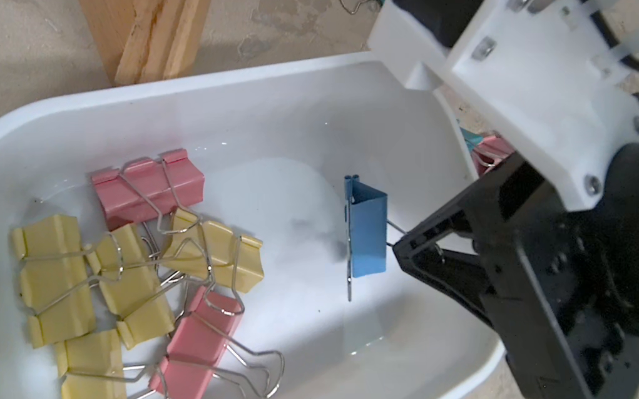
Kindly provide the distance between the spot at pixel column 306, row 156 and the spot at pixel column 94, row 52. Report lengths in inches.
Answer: About 5.2 in apart.
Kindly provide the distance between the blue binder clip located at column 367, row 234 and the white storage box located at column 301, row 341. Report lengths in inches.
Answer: About 2.7 in apart.
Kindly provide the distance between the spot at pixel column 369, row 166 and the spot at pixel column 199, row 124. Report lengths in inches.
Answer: About 4.8 in apart.
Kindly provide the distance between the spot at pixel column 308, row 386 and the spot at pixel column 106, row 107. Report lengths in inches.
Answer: About 6.7 in apart.
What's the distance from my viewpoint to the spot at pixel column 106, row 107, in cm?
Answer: It's roughly 15.4 cm from the lens.
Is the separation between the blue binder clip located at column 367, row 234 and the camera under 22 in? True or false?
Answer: true
